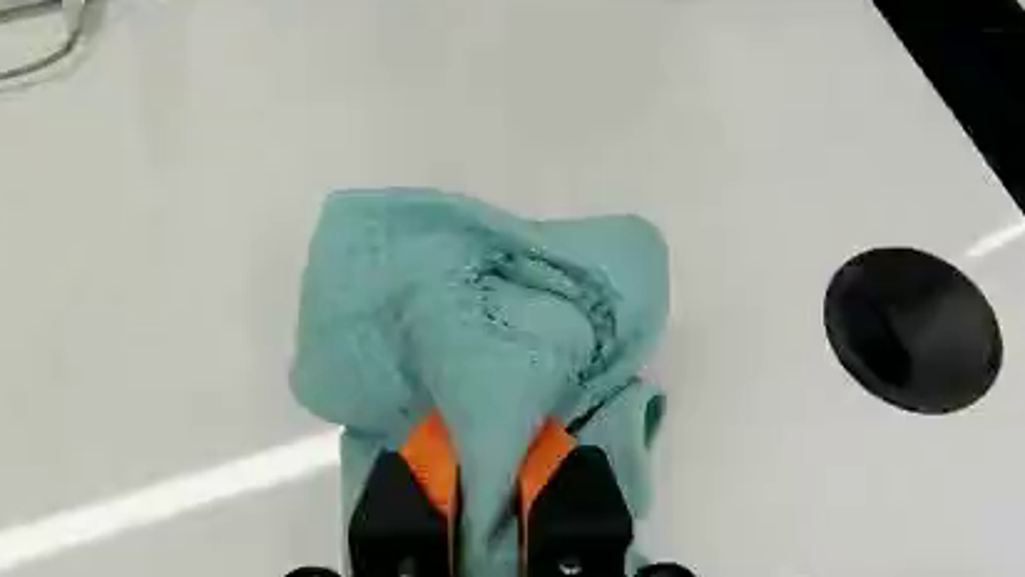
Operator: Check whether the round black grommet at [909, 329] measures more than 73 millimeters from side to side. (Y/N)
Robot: Y.
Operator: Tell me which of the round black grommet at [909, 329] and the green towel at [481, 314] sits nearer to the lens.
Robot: The green towel.
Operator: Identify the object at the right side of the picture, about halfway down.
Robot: It is a round, black, disc-like object on the white surface.
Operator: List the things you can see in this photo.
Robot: There is a teal cloth, a black and orange gripper, a round black disc, a white surface, a black strip in one corner and part of a thin metal wire object in another.
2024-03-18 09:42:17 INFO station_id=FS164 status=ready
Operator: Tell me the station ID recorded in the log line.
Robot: The station ID is FS164.
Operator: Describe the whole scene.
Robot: A black gripper with orange inner pads is pinching a bunched-up teal cloth over a white surface. A round black disc sits to the right, and bright streaks of light cross the surface. Part of a wire object and a black strip show at the upper corners.
